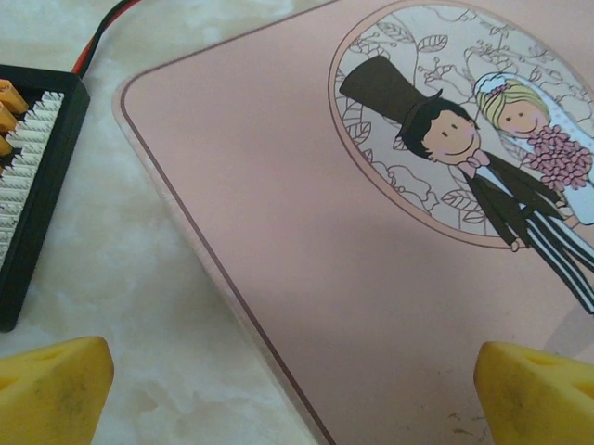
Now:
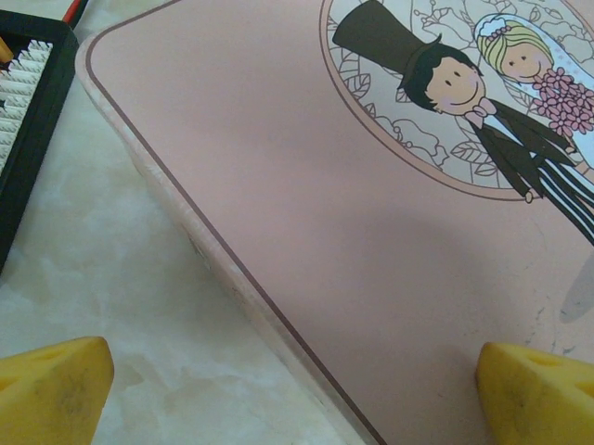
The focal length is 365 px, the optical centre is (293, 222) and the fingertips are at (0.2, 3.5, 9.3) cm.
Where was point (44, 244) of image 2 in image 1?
[59, 279]
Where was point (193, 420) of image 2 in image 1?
[205, 442]
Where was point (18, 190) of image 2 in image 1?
[35, 228]
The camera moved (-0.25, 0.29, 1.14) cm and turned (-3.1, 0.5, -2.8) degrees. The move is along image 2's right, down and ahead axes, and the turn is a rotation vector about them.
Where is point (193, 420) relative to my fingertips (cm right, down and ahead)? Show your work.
Match in image 1: (205, 442)
Lens distortion: small
Corrected for the turn = (205, 442) rotated by (3.1, -0.5, 2.8) degrees = (194, 412)
Parallax in y = 412 - 420 = -8 px, too small to triangulate
Depth: about 15.6 cm
Right of the camera = (x - centre x) * depth / focal length = (193 - 293) * 15.6 / 365 = -4.3 cm
Down from the camera = (y - centre y) * depth / focal length = (420 - 222) * 15.6 / 365 = 8.5 cm
Offset = (right, down, depth) - fingertips = (-4.3, 8.5, 15.6) - (0.2, 3.5, 9.3) = (-4.5, 5.0, 6.3) cm
Would the fingertips close on that exact spot? no
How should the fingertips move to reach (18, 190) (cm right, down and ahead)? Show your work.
Match in image 1: (35, 228)
Lens distortion: small
Corrected for the turn = (35, 228) rotated by (3.1, -0.5, 2.8) degrees = (30, 195)
Parallax in x = 30 - 18 = 12 px
Pixels from centre = 30 - 293 = -263 px
Depth = (focal length * move right - pixels from centre * move ahead) / parallax = (365 * (-0.25) - (-263) * 1.14) / 12 = (-91.25 - (-299.82)) / 12 = 208.57 / 12 = 17.4 cm
Right of the camera: about -13.3 cm
Down from the camera: about -1.6 cm
Offset = (right, down, depth) - fingertips = (-13.3, -1.6, 17.4) - (0.2, 3.5, 9.3) = (-13.5, -5.1, 8.1) cm
Would the fingertips close on that exact spot? no
